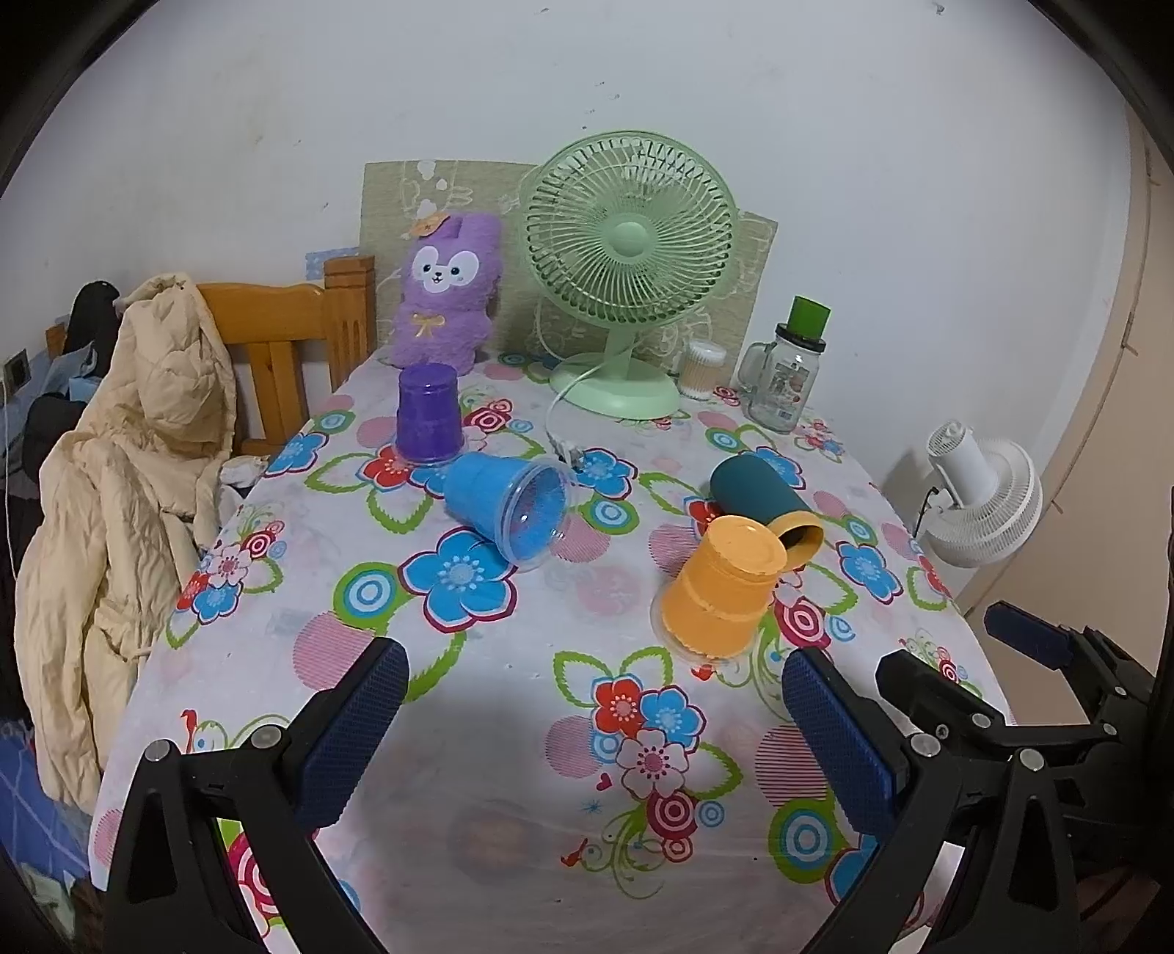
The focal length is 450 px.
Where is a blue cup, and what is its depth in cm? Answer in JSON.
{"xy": [507, 506], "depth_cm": 28.6}
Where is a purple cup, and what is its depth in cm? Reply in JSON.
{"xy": [428, 413], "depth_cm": 36.6}
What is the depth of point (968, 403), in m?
0.719
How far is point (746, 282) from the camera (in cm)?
58.7
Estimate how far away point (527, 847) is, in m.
0.175
